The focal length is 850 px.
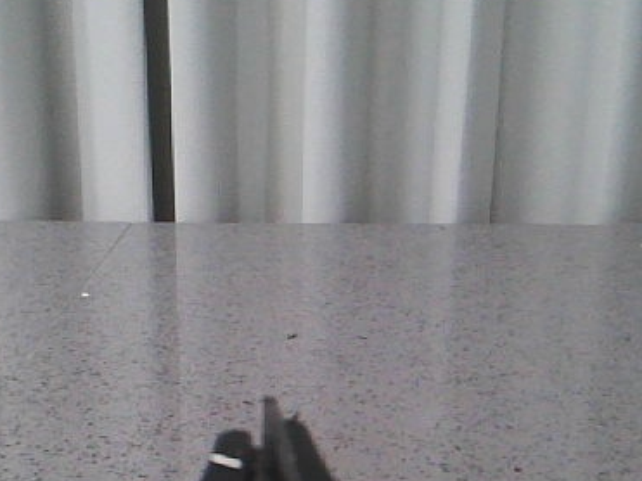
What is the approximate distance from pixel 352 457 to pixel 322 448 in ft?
0.04

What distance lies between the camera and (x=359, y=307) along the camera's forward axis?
1.790 feet

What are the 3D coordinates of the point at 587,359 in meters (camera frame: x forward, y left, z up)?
(0.473, -0.143, -0.064)

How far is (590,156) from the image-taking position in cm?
75.8

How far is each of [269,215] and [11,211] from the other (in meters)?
0.23

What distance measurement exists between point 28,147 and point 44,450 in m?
0.46

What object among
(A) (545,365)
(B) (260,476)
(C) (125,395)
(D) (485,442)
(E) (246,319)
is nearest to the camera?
(B) (260,476)

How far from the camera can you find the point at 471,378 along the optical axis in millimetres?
443

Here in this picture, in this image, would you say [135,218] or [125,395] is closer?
[125,395]

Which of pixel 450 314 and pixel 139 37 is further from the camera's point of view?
pixel 139 37

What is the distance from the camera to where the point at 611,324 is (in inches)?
20.70

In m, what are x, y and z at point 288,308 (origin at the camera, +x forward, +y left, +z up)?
(0.539, 0.021, -0.043)

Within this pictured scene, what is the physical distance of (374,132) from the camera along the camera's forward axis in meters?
0.75

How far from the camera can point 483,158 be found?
75.2cm

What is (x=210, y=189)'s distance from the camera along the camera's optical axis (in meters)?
0.76

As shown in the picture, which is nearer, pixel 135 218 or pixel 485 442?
pixel 485 442

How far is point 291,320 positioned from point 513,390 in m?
0.14

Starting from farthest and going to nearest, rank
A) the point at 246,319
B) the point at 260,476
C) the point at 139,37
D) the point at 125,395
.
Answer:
the point at 139,37 > the point at 246,319 > the point at 125,395 > the point at 260,476

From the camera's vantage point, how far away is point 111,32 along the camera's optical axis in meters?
0.72

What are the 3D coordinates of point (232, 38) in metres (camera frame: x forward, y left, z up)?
(0.736, 0.076, 0.174)

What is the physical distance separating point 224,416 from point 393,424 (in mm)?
78

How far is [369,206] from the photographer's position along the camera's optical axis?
770mm

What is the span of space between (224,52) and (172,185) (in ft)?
0.42
